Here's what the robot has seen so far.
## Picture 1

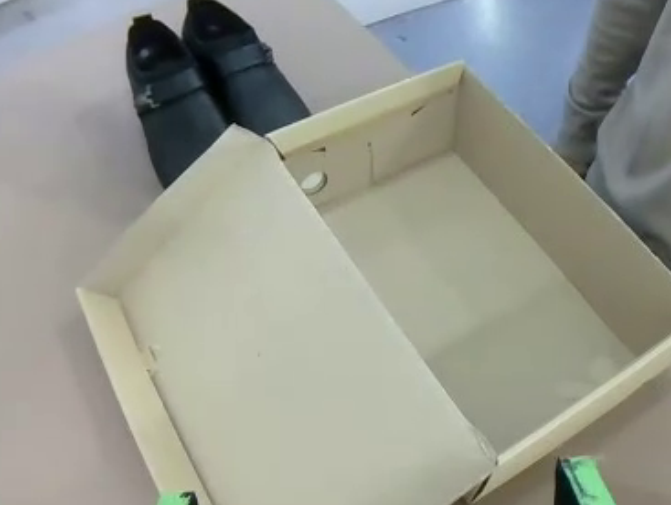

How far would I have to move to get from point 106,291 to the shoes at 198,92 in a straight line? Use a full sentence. The actual distance between point 106,291 and the shoes at 198,92 is close to 8.8 inches.
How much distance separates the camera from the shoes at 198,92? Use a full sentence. The depth of the shoes at 198,92 is 26.1 inches.
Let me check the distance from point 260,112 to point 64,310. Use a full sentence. The actual distance between point 260,112 and point 64,310 is close to 10.9 inches.
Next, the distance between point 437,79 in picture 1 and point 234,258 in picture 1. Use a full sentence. A string stretched from point 437,79 in picture 1 to point 234,258 in picture 1 would measure 10.1 inches.
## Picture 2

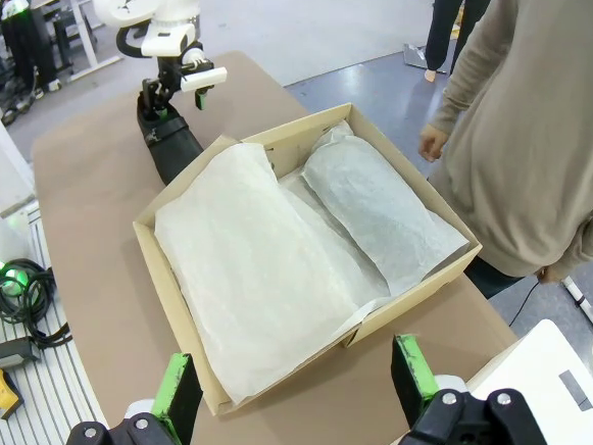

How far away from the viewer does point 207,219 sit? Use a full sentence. The distance between the lens and point 207,219 is 20.9 inches.
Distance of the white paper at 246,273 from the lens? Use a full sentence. The distance from the camera to the white paper at 246,273 comes out to 19.2 inches.
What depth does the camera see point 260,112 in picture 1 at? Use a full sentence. From the lens, point 260,112 in picture 1 is about 26.3 inches away.
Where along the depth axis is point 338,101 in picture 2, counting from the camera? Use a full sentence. Looking through the camera, point 338,101 in picture 2 is about 90.7 inches away.
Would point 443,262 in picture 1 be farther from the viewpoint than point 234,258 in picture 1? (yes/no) Yes
